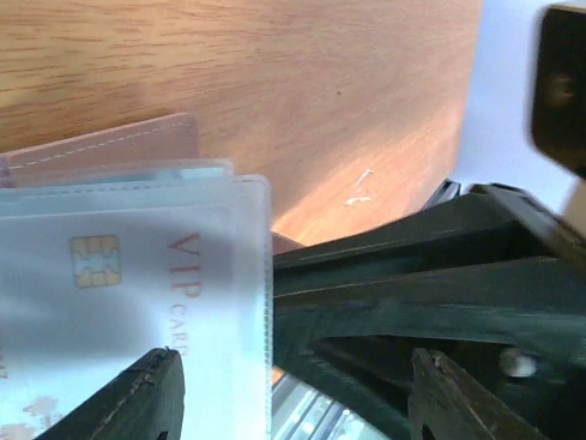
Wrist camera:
**Question:** Quick check: how far is the spot at <2, 208> from the spot at <68, 14> in mm?
**Answer:** About 45 millimetres apart.

**Question:** How far is the spot at <527, 339> from me, looking through this camera in mm?
**Answer:** Close to 105 millimetres.

**Question:** The spot at <251, 281> from the spot at <112, 204>, distance in mm?
**Answer:** About 33 millimetres.

**Question:** How far is it from the spot at <527, 339> over to the spot at <378, 351> in mm?
**Answer:** Straight line: 41 millimetres.

